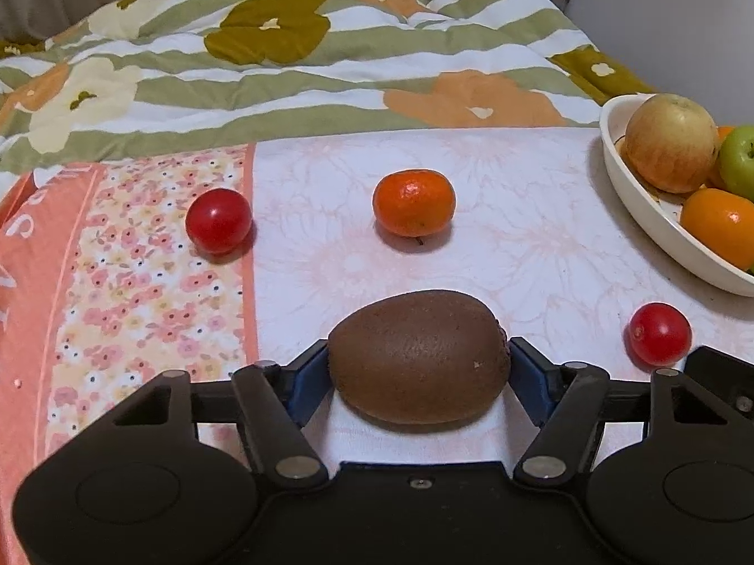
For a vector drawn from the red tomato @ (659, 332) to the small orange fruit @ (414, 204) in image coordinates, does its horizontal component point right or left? left
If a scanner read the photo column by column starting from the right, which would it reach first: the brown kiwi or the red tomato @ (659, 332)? the red tomato
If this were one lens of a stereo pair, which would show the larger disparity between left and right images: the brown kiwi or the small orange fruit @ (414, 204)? the brown kiwi
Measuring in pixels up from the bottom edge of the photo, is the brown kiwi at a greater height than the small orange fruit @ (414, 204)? no
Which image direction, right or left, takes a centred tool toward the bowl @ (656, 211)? right
